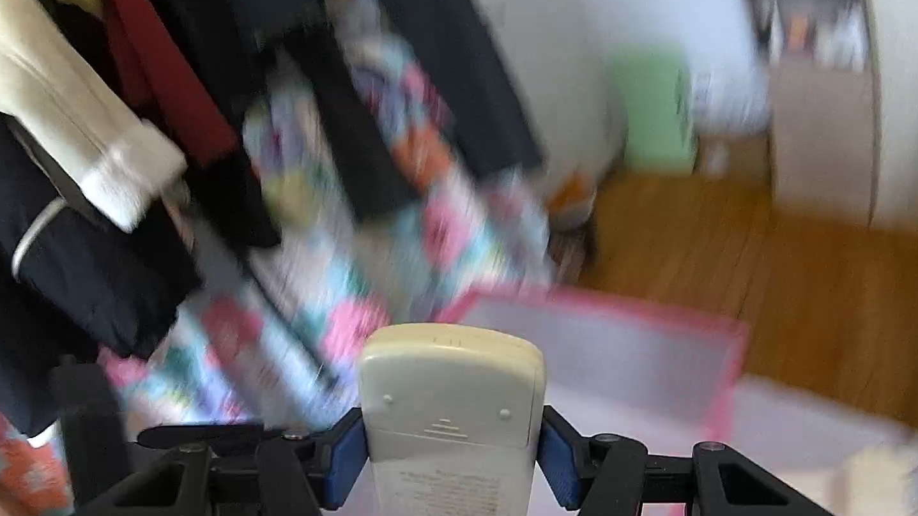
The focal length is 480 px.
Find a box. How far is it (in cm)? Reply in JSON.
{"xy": [615, 317], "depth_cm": 29.0}
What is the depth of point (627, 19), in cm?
175.7
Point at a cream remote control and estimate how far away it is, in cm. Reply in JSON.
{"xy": [452, 387], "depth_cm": 11.2}
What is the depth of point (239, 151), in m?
0.590
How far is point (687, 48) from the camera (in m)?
1.662
